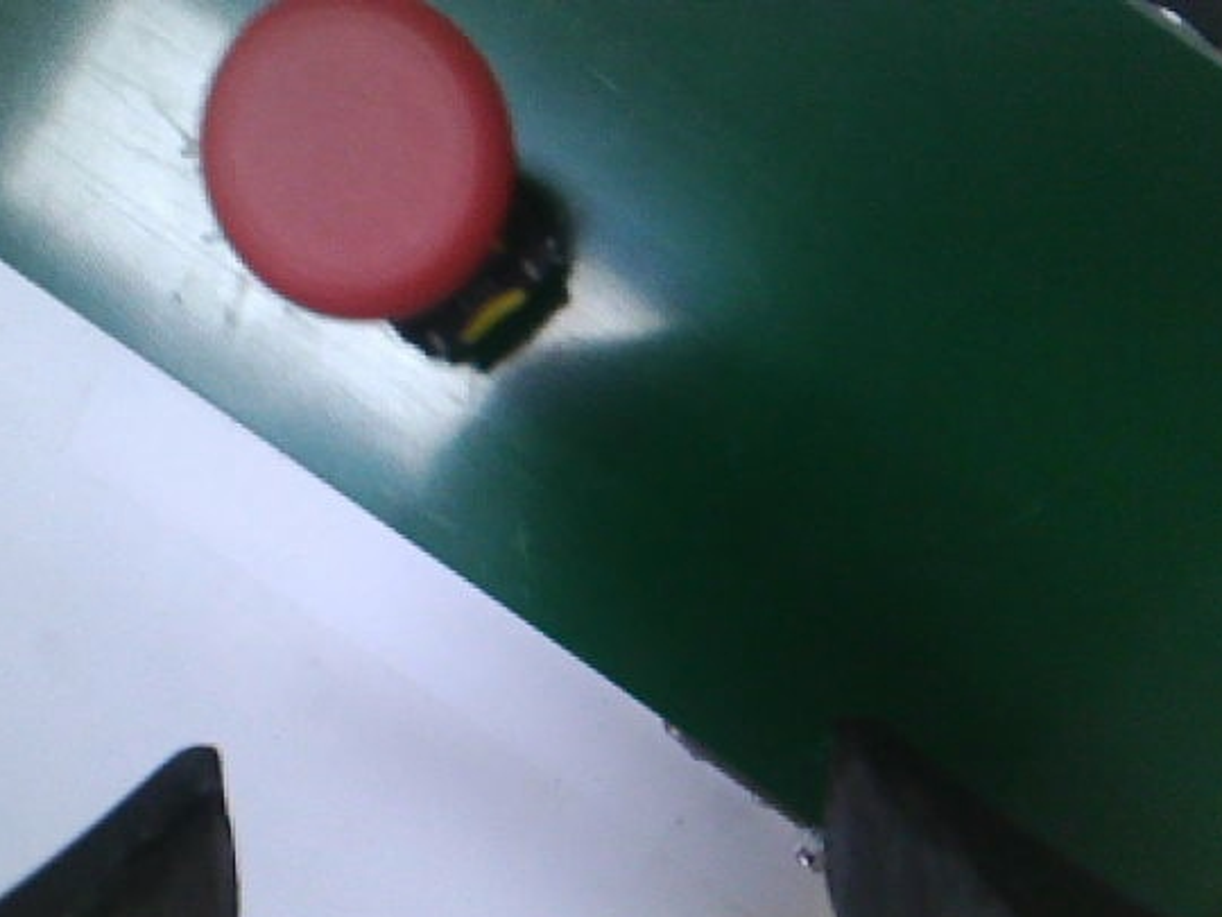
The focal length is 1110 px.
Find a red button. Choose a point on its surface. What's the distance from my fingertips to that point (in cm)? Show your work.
Where the fingertips would meet: at (546, 823), depth: about 11.7 cm
Red button: at (356, 123), depth: about 11.2 cm
Forward = object depth - fingertip depth = 11.2 - 11.7 = -0.5 cm
Right of the fingertips: about -1.9 cm
Down from the fingertips: about -7.1 cm
Total distance = sqrt(forward^2 + right^2 + down^2) = sqrt((-0.5)^2 + (-1.9)^2 + (-7.1)^2) = 7.4 cm
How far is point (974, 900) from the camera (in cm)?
8.3
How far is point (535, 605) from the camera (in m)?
0.21
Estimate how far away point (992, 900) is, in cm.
8.1
